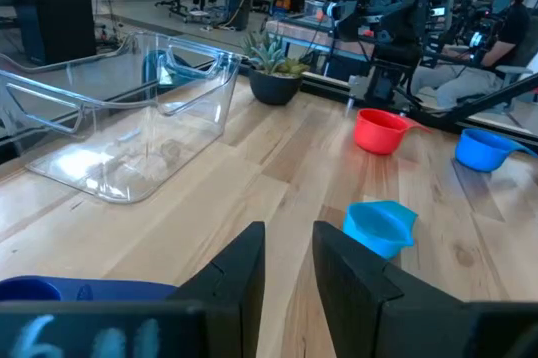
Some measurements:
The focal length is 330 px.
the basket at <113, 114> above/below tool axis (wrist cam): Up: 0.018 m.
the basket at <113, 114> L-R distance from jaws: Left: 0.129 m.
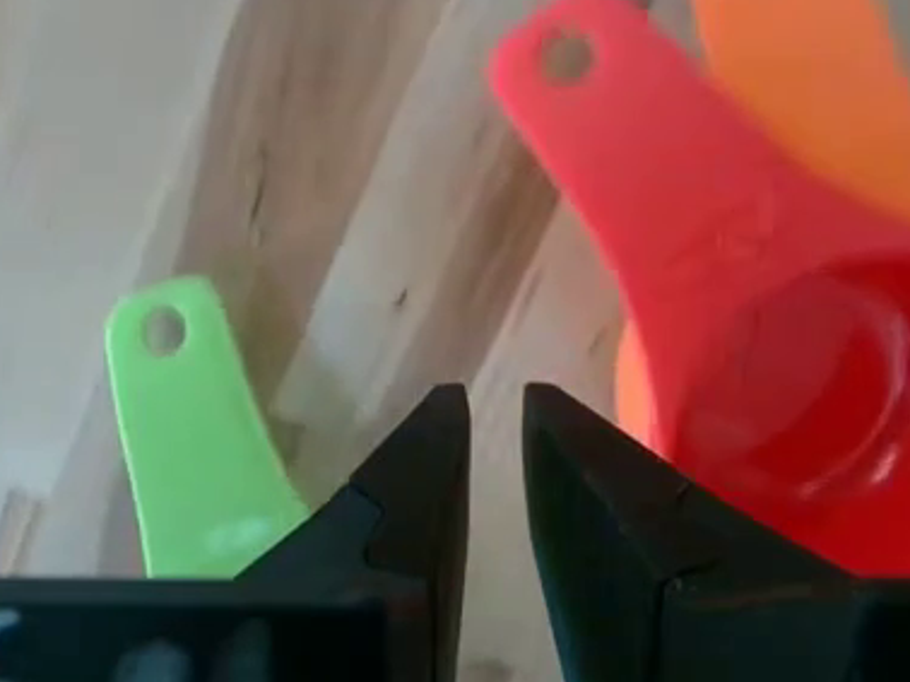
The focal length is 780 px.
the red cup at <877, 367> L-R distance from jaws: Right: 0.090 m.
